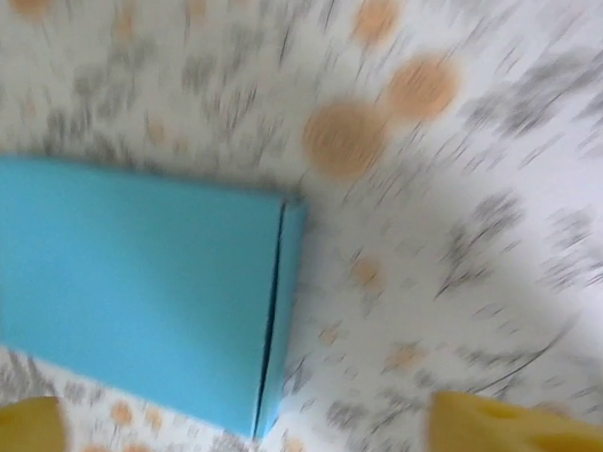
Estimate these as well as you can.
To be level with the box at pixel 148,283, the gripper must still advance 14.3 centimeters.
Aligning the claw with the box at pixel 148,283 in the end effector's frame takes 5.1 centimeters left and 4.9 centimeters down.
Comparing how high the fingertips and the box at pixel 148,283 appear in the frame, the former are lower.
